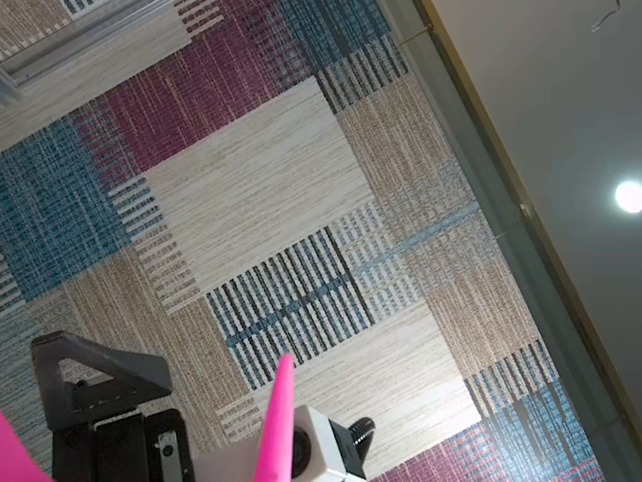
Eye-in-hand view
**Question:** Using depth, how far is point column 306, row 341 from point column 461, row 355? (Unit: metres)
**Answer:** 0.238 m

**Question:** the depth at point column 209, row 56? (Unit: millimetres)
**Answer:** 756 mm

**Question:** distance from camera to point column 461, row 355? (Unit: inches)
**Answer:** 30.1 in

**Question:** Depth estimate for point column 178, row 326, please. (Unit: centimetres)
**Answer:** 71.3 cm

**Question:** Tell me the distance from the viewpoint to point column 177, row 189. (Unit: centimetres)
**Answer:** 73.0 cm

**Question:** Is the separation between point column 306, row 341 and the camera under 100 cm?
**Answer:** Yes

